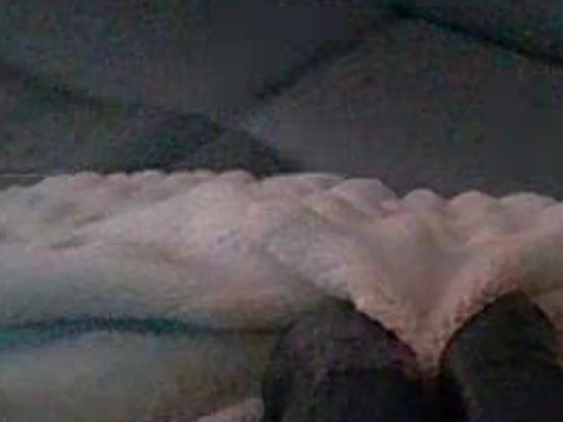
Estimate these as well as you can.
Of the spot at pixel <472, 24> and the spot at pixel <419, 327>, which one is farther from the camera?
The spot at pixel <472, 24>
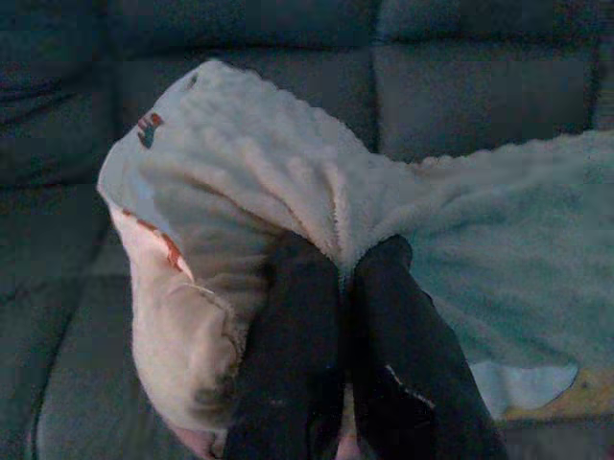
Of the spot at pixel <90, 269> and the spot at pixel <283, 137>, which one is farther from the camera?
The spot at pixel <90, 269>
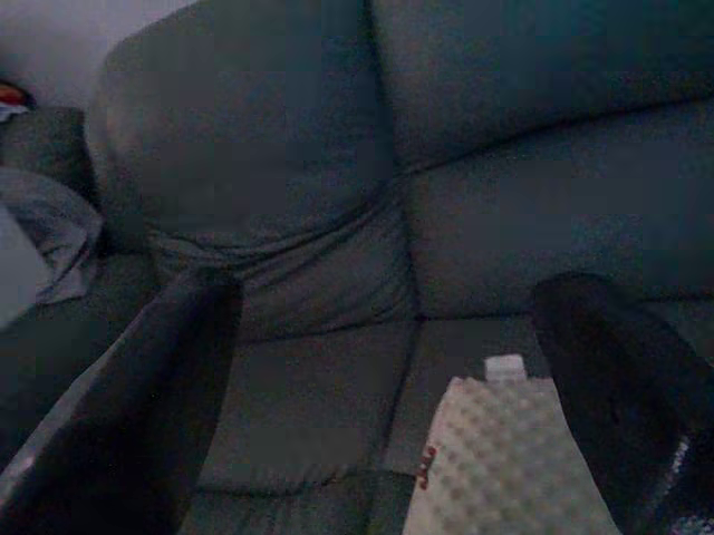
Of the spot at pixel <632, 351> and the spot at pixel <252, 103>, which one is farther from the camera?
The spot at pixel <252, 103>
